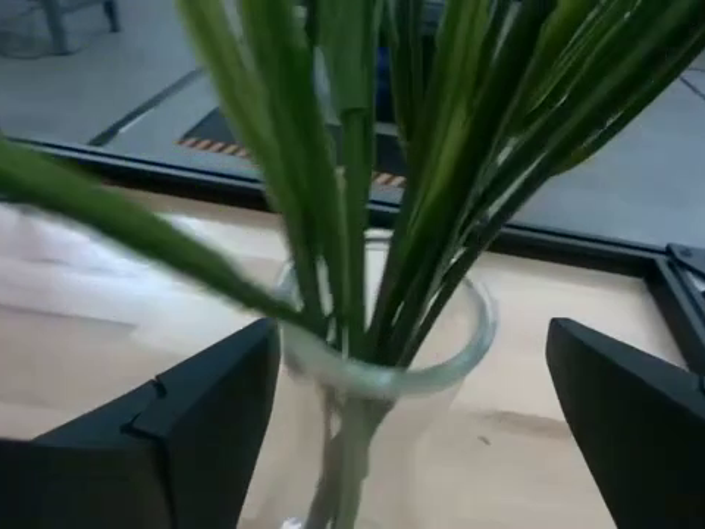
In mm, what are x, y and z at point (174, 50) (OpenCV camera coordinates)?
(-1117, -1344, 3045)

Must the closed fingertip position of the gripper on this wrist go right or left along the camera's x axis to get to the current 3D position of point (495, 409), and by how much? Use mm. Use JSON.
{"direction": "right", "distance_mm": 60}

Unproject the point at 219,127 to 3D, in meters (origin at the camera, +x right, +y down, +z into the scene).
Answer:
(-0.630, -0.656, 2.312)

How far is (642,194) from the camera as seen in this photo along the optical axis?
2251mm

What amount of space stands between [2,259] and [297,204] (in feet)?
0.944

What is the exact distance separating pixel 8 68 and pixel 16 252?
114.82 inches

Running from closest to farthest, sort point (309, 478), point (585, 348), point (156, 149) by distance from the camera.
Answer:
point (585, 348), point (309, 478), point (156, 149)

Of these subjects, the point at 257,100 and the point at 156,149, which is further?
the point at 156,149

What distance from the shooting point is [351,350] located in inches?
4.78

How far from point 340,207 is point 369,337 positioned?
3.6 centimetres

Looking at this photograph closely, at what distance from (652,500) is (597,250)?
1.051ft

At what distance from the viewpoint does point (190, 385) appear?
7.5 centimetres

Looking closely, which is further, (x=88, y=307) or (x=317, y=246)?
(x=88, y=307)

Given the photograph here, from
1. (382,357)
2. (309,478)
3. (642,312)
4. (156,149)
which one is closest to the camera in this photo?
(382,357)

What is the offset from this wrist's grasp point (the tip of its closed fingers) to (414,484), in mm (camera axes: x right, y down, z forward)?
(12, 83, 110)

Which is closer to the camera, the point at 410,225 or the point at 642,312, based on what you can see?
the point at 410,225

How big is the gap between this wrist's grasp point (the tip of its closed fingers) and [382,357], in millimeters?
18

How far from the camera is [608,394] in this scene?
80 mm

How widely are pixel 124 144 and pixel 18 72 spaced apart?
978 millimetres

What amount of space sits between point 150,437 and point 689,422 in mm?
71

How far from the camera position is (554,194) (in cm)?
216.2

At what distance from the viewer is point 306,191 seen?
9.9 centimetres

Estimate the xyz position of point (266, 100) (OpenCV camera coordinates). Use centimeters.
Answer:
(-1.6, -3.1, 9.0)

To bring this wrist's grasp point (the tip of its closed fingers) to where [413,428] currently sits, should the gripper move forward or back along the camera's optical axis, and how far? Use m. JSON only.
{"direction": "forward", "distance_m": 0.132}

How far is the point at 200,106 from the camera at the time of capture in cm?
245.3

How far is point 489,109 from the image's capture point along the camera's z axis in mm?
85

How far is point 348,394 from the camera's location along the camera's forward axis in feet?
0.407
